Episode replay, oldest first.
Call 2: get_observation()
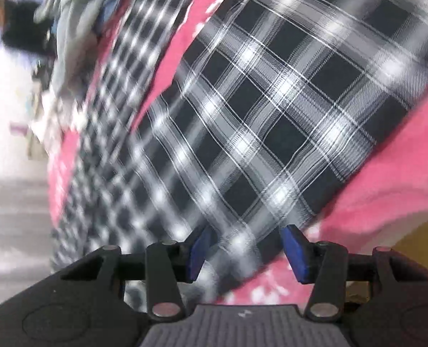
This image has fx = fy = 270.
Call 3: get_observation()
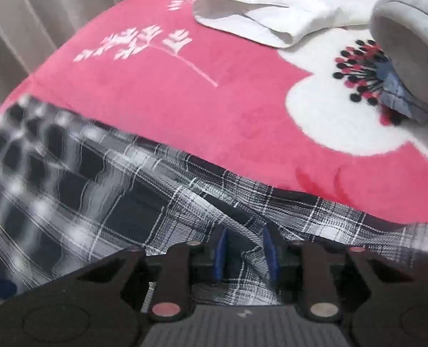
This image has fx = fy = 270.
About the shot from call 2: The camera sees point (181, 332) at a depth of 5.2 cm.
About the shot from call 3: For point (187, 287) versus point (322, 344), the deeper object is point (187, 287).
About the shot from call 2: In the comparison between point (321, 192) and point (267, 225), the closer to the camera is point (321, 192).
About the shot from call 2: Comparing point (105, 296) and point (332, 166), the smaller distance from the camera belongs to point (105, 296).
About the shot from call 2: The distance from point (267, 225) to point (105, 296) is 17.8 cm.
